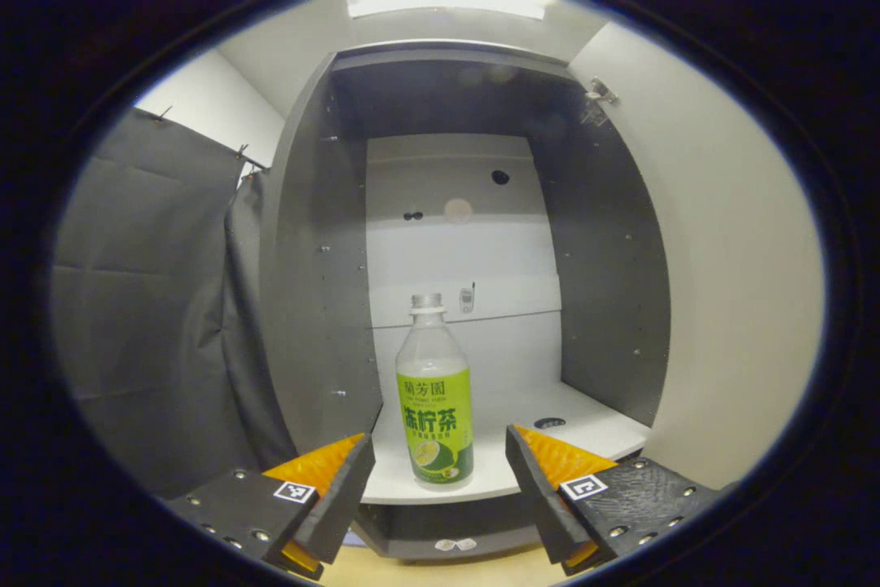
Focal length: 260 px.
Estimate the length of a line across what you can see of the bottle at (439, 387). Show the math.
Real size: about 5.8 cm
Edges: (398, 392), (470, 385)
Size in the image = sqrt((470 - 398)^2 + (392 - 385)^2) = 72 px
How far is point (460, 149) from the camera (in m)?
0.487
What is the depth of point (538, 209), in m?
0.488
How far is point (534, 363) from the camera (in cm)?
48.3
